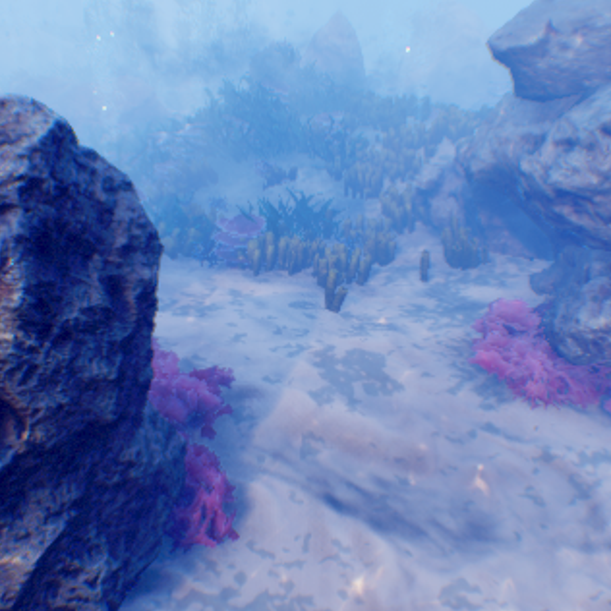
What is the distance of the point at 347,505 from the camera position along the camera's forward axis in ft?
21.3

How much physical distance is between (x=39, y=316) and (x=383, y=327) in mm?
6536

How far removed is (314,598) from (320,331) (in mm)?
4397

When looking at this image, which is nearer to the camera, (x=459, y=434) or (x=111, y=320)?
(x=111, y=320)

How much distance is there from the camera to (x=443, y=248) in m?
11.9

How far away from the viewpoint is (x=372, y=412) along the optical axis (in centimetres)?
769

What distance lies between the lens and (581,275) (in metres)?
9.36

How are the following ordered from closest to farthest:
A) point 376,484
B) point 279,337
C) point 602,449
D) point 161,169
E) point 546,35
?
1. point 376,484
2. point 602,449
3. point 279,337
4. point 546,35
5. point 161,169

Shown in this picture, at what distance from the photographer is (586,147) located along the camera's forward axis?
8.85m

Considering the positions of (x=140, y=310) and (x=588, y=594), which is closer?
(x=140, y=310)

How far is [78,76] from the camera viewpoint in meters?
33.2

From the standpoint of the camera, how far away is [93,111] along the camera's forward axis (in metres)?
23.4

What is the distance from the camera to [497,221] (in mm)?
11944

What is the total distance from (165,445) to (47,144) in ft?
9.74

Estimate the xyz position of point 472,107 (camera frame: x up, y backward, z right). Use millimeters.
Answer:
(8627, -27405, 7268)

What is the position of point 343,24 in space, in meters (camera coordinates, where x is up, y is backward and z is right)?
(11.75, -26.24, 1.54)

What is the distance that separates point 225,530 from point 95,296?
290 centimetres

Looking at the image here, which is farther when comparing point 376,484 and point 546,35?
point 546,35

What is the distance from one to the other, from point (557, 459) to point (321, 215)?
26.0ft

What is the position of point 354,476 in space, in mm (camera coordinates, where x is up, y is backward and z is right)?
(-1905, -6830, 537)

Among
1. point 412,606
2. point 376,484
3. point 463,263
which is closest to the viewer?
point 412,606

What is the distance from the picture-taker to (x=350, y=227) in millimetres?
13110

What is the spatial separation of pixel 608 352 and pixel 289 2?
63393 mm
